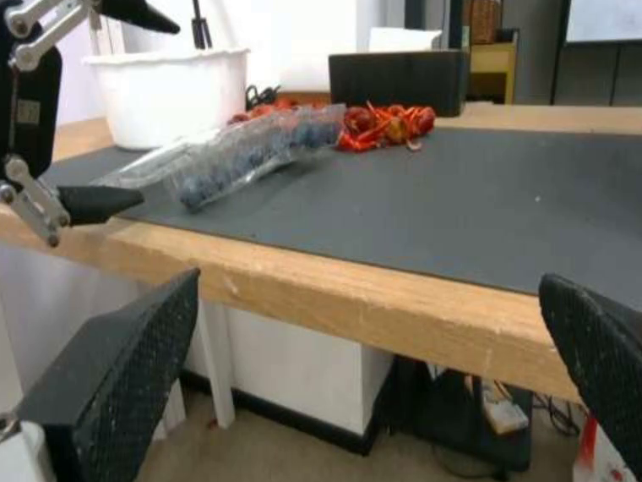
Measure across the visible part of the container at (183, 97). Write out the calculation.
Real size: about 18.3 cm
Edges: (105, 103), (244, 94)
Size in the image = sqrt((244 - 105)^2 + (103 - 94)^2) = 139 px
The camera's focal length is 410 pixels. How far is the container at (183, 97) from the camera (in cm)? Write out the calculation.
Distance from the camera = focal length * real size / size in the image = 410 * 18.3 / 139 = 54.0 cm
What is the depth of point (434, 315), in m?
0.21
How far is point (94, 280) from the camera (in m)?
1.13
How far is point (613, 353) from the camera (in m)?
0.09
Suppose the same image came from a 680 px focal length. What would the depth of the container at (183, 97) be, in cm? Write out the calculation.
Distance from the camera = focal length * real size / size in the image = 680 * 18.3 / 139 = 89.5 cm
